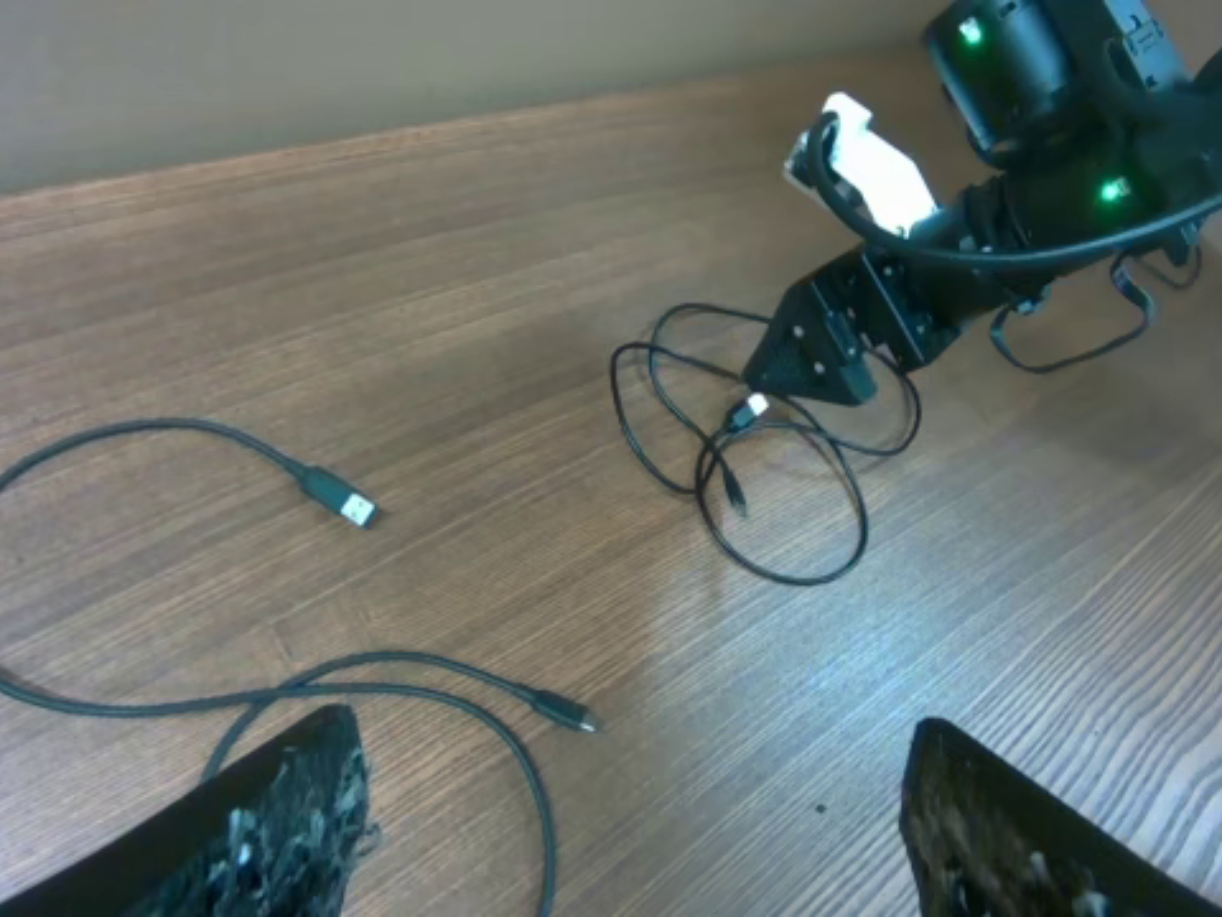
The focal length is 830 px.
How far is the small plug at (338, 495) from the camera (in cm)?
40.5
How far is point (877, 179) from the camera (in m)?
0.41
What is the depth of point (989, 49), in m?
0.33
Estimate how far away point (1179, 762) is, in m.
0.49
